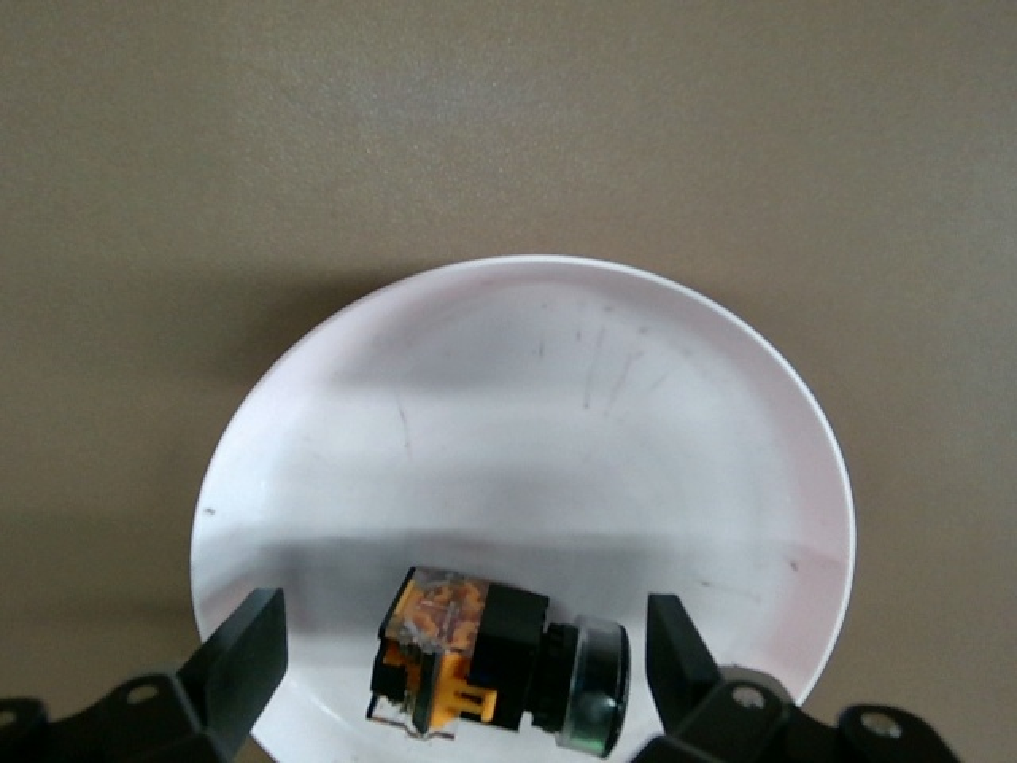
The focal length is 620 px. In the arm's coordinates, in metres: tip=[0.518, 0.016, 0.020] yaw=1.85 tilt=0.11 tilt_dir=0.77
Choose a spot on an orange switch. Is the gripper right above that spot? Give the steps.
Orange switch: at (493, 652)
Where the gripper would land: (471, 562)
Error right in the picture ≈ 0.006 m
Error up in the picture ≈ -0.009 m
Picture right, in the arm's axes = (cos(yaw), sin(yaw)) = (cos(1.85), sin(1.85)) = (-0.276, 0.961)
Picture up, in the arm's axes = (-sin(yaw), cos(yaw)) = (-0.961, -0.276)
Move = error right * picture right + error up * picture up = 0.006 * (-0.276, 0.961) + (-0.009) * (-0.961, -0.276) = (0.007, 0.008) m
New position = tip + move = (0.518, 0.016) + (0.007, 0.008) = (0.525, 0.024) m
Distance to move = sqrt(0.007^2 + 0.008^2) = 0.011 m
Lined up (within 0.02 m)? 0.011 < 0.02, so yes
